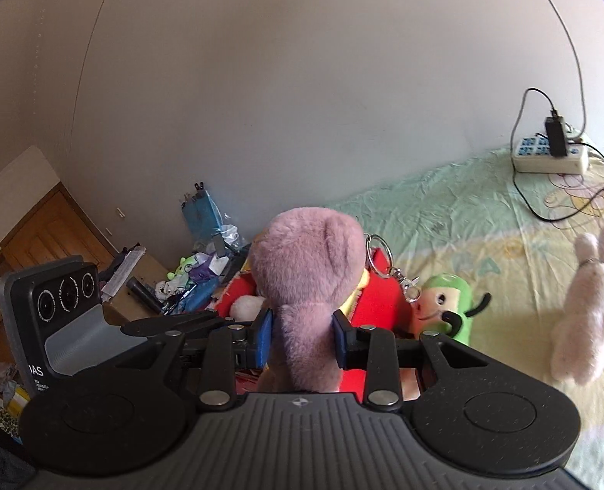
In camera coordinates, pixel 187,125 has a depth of 36 inches.
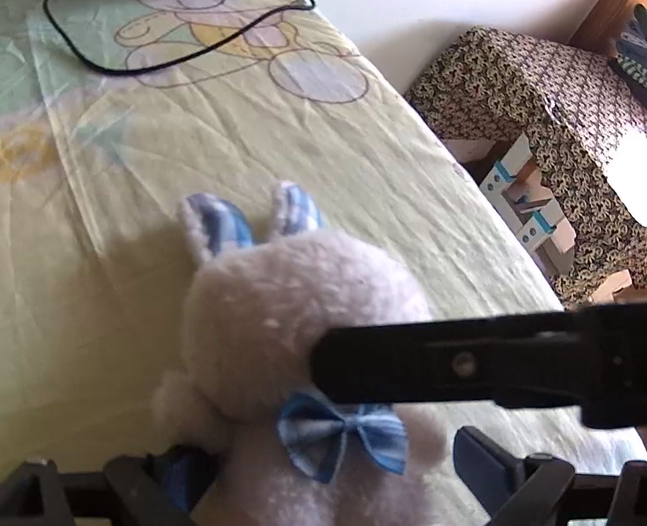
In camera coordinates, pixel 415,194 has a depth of 10 inches.
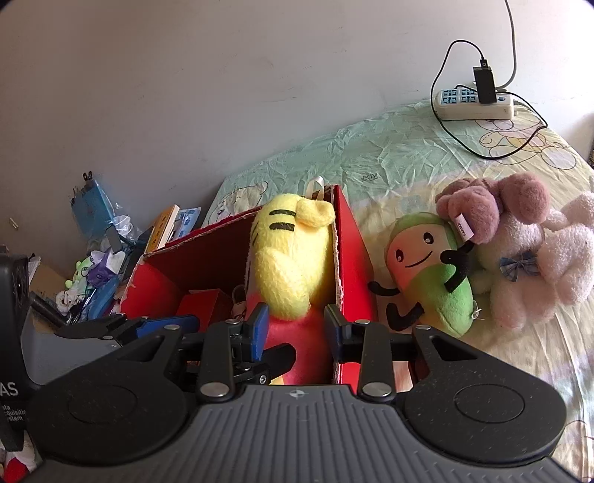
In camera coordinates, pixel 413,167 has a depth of 16 inches.
